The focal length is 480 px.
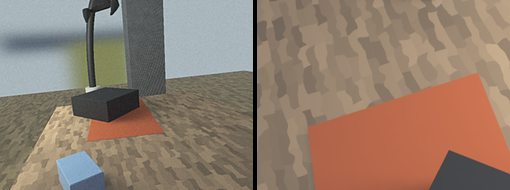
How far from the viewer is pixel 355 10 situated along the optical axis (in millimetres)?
649

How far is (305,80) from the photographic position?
606mm

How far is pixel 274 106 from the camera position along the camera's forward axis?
597 millimetres

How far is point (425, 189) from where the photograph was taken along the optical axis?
490 mm

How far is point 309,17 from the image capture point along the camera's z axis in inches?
26.14

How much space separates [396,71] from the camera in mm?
578

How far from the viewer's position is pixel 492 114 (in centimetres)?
51.4

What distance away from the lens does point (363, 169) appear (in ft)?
1.705

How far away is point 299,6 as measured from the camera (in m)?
0.679
